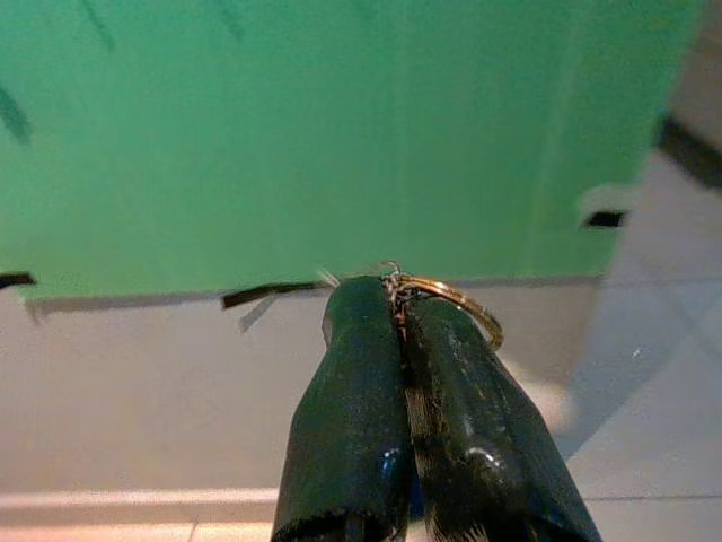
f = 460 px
Operator: Could you estimate how far point (155, 291) is from the camera? Use a full sentence.
Robot: Measured from the camera, point (155, 291) is 49.4 centimeters away.
Operator: Could you estimate how far point (710, 329) is from the camera? Use a full sentence.
Robot: Measured from the camera, point (710, 329) is 96.7 centimeters away.
Operator: Could you estimate how far point (230, 258) is from the camera? Use a full sentence.
Robot: Measured from the camera, point (230, 258) is 46.0 centimeters away.
Operator: Could you estimate how far point (274, 32) is from the camera? Use a full sentence.
Robot: Measured from the camera, point (274, 32) is 32.7 centimeters away.
Operator: Could you estimate how far point (596, 82) is from the camera? Use a full sentence.
Robot: Measured from the camera, point (596, 82) is 33.9 centimeters away.
Operator: Could you estimate how far point (23, 313) is from the camera? Use a full sentence.
Robot: Measured from the camera, point (23, 313) is 53.0 centimeters away.
